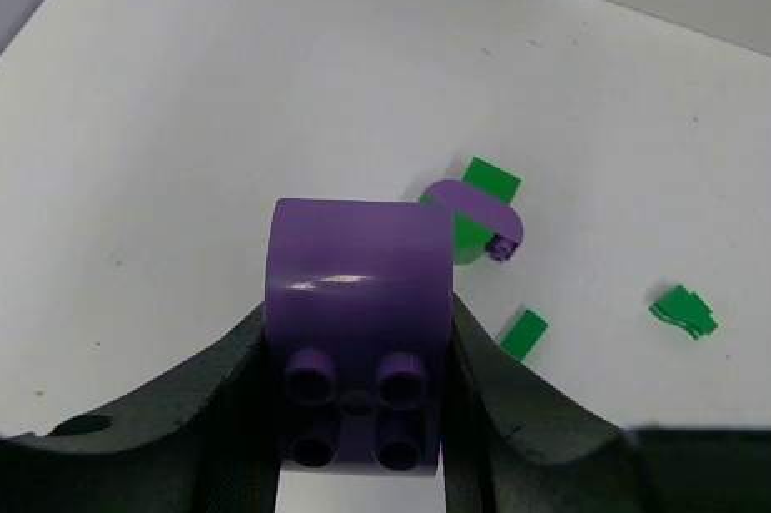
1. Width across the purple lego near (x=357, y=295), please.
roughly 3.1 cm
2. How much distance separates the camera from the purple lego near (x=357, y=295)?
It's roughly 10.7 cm from the lens.
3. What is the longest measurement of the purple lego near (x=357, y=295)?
Best guess, 5.1 cm.
